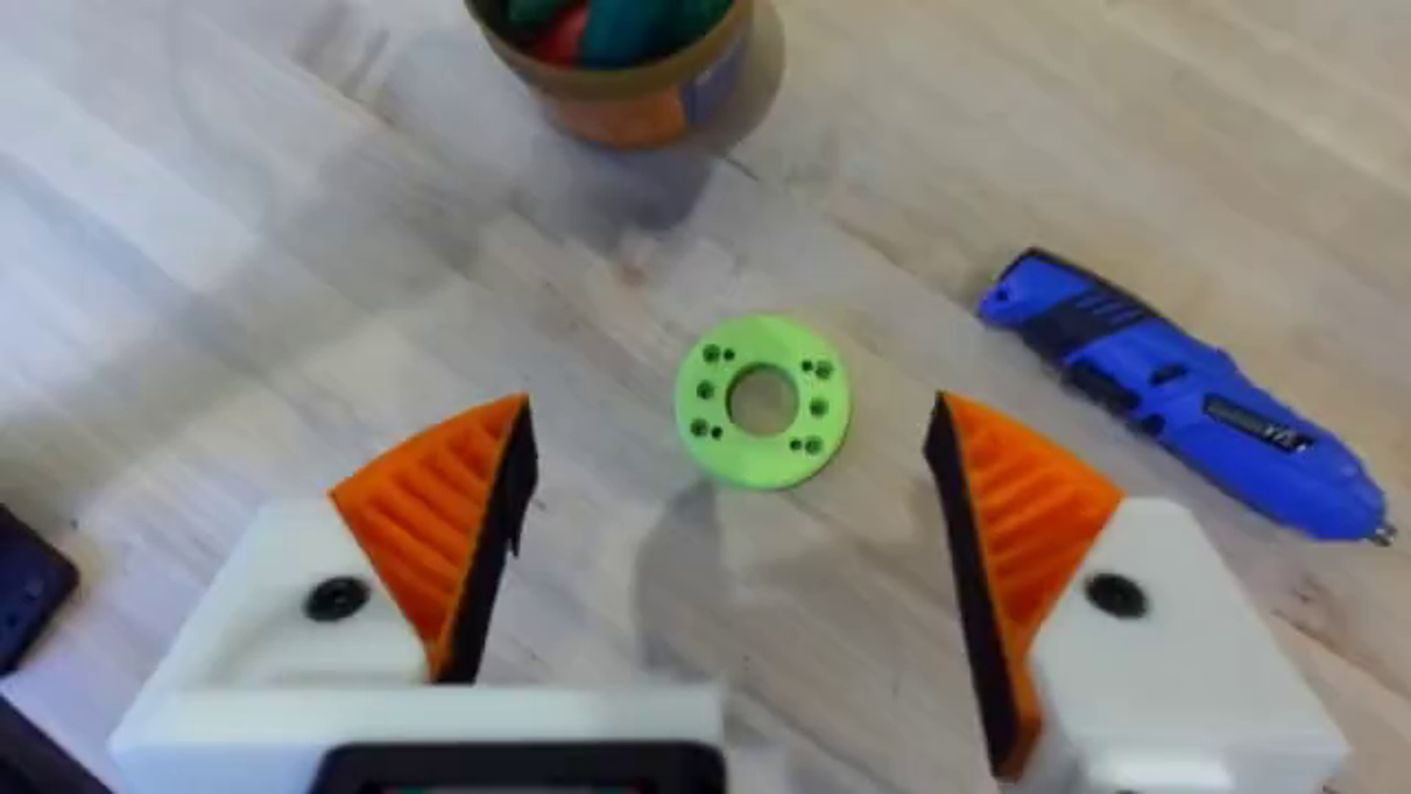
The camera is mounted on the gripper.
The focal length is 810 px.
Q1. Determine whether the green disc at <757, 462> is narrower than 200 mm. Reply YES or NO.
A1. YES

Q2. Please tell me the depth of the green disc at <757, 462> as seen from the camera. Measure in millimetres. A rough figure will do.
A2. 403 mm

